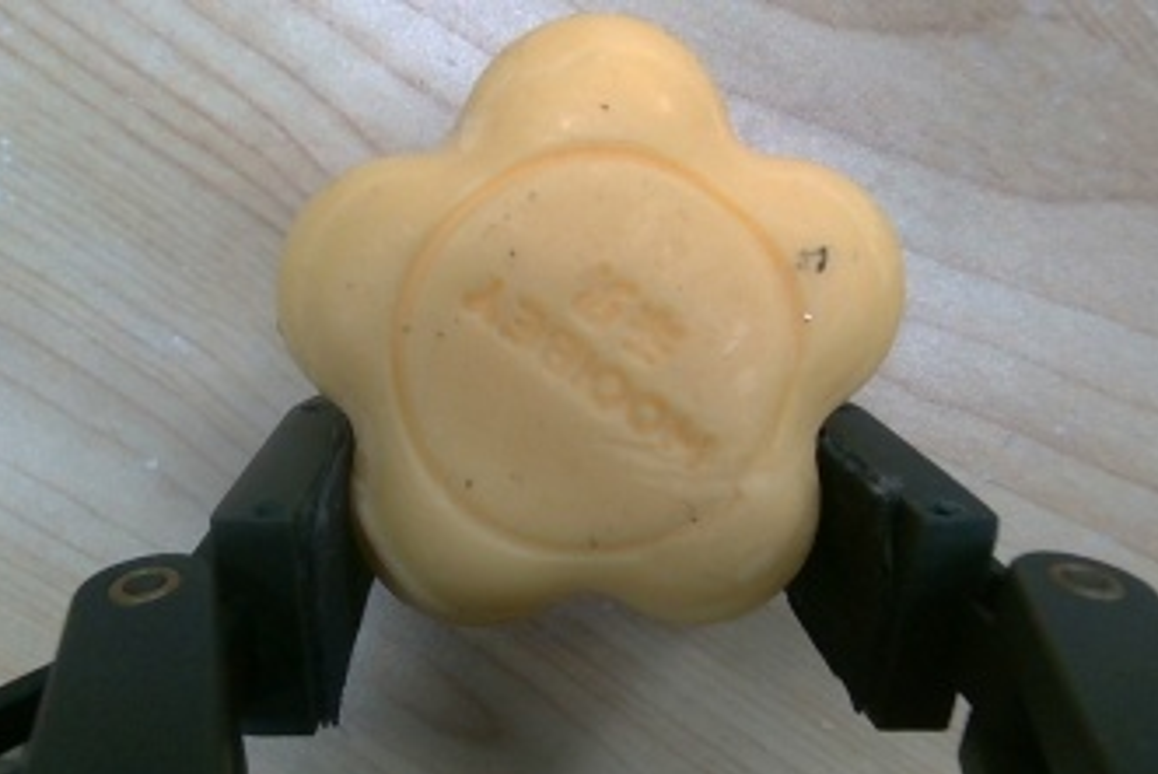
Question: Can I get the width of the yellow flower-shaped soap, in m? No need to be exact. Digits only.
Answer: 0.06

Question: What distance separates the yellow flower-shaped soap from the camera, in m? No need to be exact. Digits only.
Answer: 0.06

